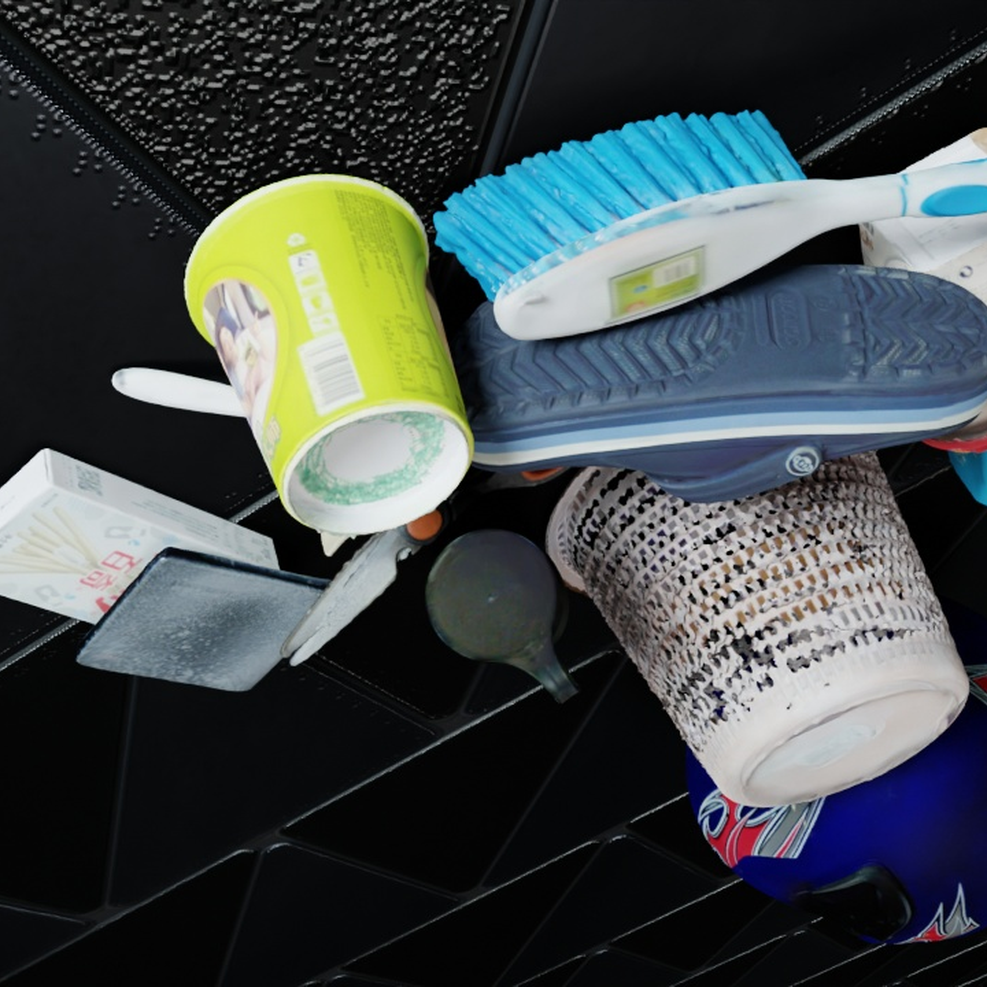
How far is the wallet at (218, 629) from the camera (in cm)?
69.5
